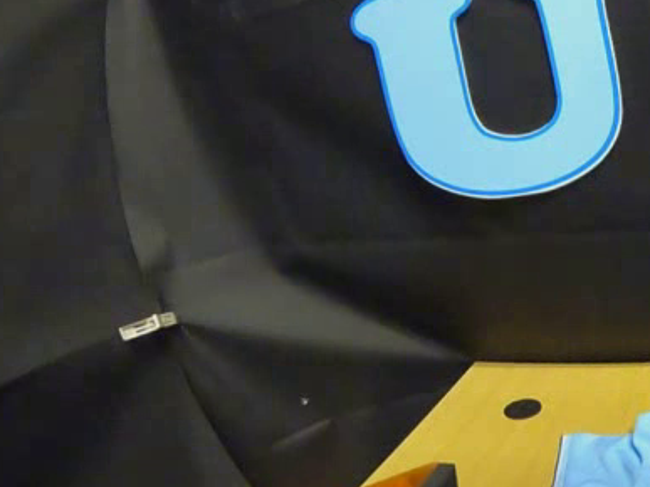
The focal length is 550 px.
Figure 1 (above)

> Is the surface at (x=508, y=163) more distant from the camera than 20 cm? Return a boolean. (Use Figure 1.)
True
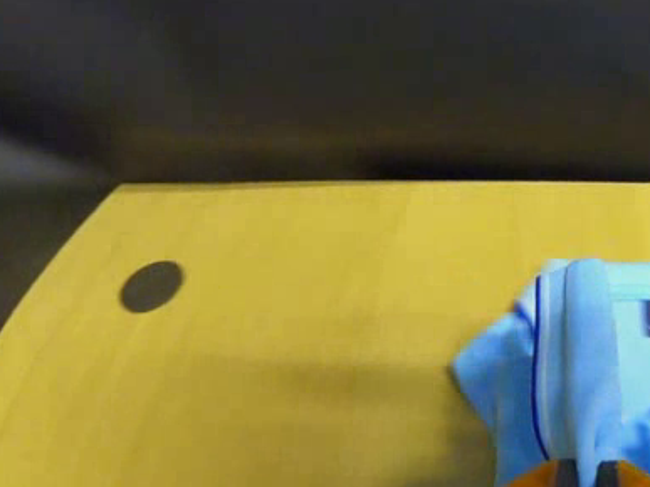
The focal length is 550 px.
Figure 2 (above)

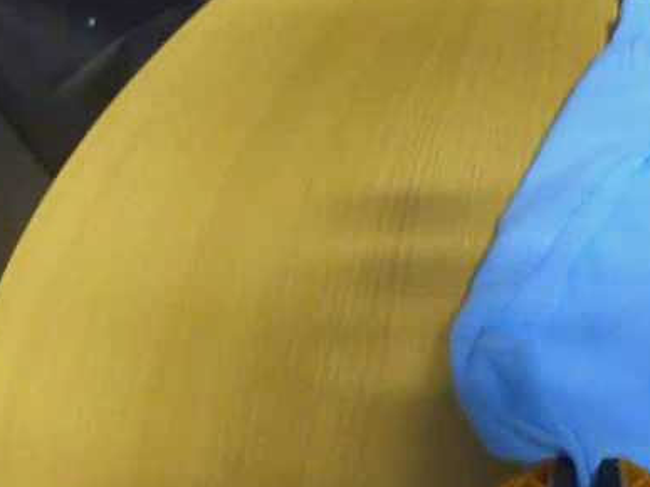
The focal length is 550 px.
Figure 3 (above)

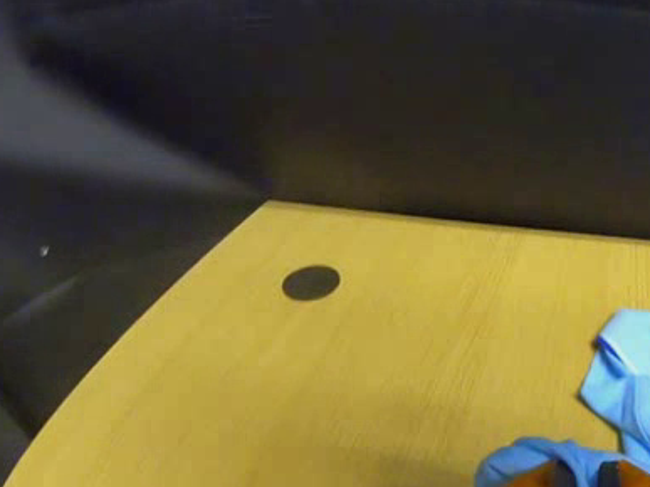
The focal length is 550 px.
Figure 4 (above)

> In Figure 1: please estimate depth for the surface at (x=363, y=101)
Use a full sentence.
The distance between the lens and the surface at (x=363, y=101) is 66.8 cm.
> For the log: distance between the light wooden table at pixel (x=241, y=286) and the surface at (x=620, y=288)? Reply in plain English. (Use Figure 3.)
Straight-line distance, the light wooden table at pixel (x=241, y=286) to the surface at (x=620, y=288): 17.0 cm.
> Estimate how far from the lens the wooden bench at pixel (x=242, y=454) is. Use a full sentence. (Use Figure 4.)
Seen from the camera, the wooden bench at pixel (x=242, y=454) lies at a depth of 33.5 cm.
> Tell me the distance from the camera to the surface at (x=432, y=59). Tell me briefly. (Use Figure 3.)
The camera depth at the surface at (x=432, y=59) is 32.4 cm.
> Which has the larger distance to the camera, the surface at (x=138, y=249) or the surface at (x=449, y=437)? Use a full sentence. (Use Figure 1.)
Of the pair the surface at (x=138, y=249) and the surface at (x=449, y=437), the one farther out is the surface at (x=138, y=249).
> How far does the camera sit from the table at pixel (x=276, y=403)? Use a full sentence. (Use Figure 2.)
Seen from the camera, the table at pixel (x=276, y=403) lies at a depth of 27.4 cm.
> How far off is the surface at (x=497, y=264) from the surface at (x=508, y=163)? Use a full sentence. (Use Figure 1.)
Going straight from the surface at (x=508, y=163) to the surface at (x=497, y=264) covers 16.3 cm.
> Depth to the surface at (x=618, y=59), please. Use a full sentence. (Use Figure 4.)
The camera sees the surface at (x=618, y=59) at a depth of 30.8 cm.
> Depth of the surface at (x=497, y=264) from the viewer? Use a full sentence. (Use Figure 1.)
The estimated depth of the surface at (x=497, y=264) from the camera is 66.8 cm.
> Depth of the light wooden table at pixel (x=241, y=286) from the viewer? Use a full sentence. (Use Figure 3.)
The range from the camera to the light wooden table at pixel (x=241, y=286) is 25.7 cm.
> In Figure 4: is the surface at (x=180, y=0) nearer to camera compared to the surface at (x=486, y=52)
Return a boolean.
False
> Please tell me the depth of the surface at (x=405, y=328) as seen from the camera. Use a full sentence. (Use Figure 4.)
The surface at (x=405, y=328) lies at roughly 41.6 cm from the camera.
